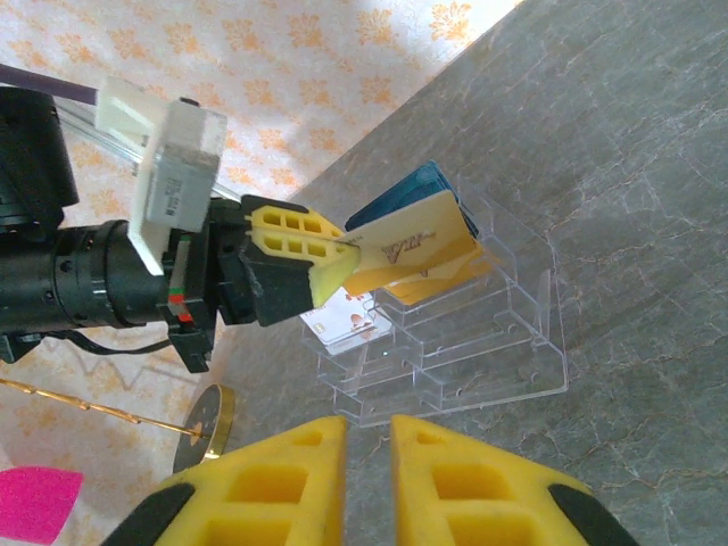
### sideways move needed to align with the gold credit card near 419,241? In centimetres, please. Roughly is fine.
right by 3

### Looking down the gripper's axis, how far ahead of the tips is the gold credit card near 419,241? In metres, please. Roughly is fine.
0.18

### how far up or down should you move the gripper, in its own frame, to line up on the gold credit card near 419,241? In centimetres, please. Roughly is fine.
down by 3

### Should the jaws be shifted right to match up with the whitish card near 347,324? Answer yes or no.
no

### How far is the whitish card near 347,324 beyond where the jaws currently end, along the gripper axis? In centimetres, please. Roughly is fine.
24

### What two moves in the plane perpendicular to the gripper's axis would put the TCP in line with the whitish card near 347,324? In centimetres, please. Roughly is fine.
left by 2, then down by 13

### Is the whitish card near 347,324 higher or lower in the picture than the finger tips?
higher

